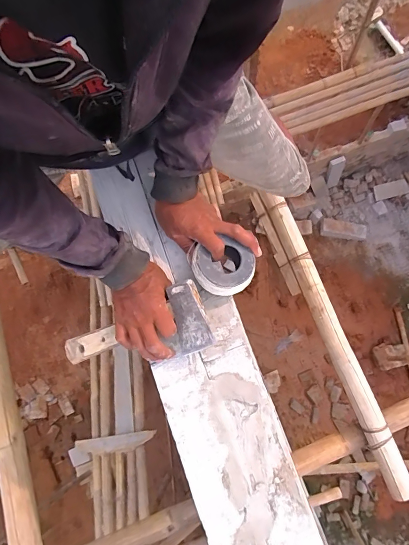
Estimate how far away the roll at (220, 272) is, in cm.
52.3
